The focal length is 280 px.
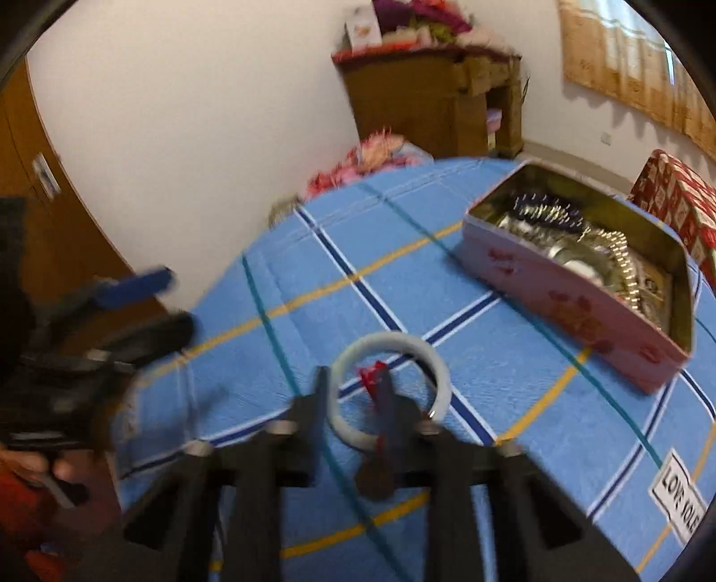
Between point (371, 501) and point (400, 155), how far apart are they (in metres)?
1.195

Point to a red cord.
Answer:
(373, 381)

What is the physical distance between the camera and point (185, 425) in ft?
0.488

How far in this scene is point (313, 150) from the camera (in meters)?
1.128

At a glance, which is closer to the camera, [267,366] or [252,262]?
[267,366]

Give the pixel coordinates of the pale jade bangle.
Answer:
(394,353)

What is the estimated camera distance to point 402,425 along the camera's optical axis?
8.6 centimetres

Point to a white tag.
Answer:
(677,492)

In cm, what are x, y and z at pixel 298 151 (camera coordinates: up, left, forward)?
(69.3, 22.9, 108.2)

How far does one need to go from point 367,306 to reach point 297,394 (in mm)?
75

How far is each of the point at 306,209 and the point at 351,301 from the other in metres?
0.144

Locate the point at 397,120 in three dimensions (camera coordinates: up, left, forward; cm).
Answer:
(83.4, -21.6, 101.9)

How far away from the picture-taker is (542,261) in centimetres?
13.1

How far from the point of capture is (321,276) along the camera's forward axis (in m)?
0.216

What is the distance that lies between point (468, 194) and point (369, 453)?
252mm

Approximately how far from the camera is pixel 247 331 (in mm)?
194

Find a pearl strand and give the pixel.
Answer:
[619, 259]

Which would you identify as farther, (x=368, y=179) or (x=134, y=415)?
(x=368, y=179)

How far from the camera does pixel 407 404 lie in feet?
0.316

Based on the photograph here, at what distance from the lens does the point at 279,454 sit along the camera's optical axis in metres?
0.074

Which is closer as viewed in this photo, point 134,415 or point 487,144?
point 134,415
